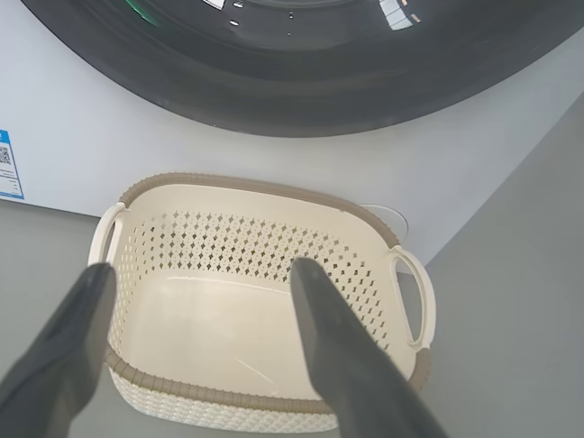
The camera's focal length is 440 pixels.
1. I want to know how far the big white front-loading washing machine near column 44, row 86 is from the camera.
35.9 centimetres.
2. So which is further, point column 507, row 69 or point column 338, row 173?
Point column 338, row 173.
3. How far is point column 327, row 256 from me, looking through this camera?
51.4 centimetres.
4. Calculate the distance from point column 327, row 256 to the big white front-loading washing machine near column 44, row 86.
34.2 centimetres.
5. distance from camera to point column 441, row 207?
49.8 centimetres.
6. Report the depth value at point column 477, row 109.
40.1 centimetres.
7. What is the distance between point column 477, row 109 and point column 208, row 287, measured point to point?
32.7 centimetres.
